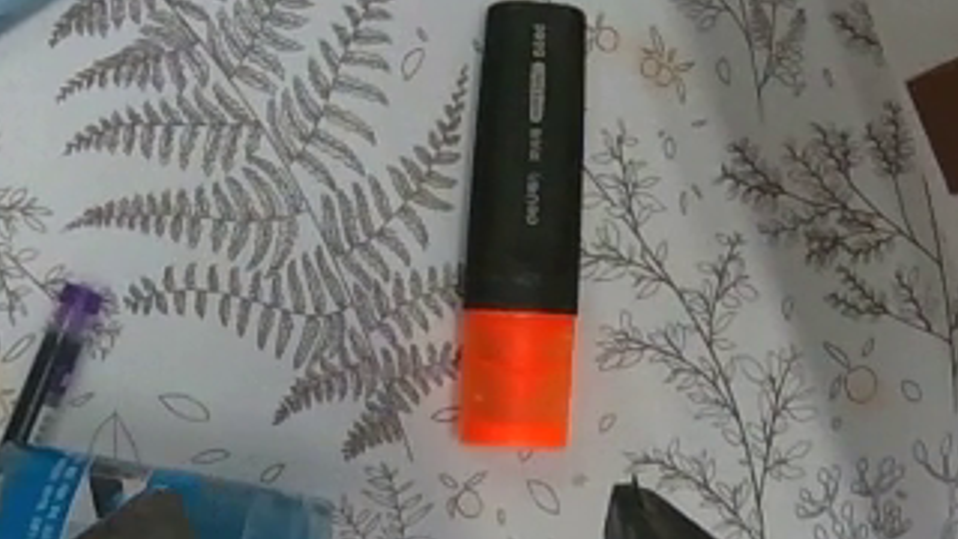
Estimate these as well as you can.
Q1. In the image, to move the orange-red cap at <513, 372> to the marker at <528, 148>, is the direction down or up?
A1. Up.

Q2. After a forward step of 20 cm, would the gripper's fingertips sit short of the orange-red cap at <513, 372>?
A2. No.

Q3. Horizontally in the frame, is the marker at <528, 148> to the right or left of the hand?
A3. Right.

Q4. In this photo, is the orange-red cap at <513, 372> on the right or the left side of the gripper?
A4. Right.

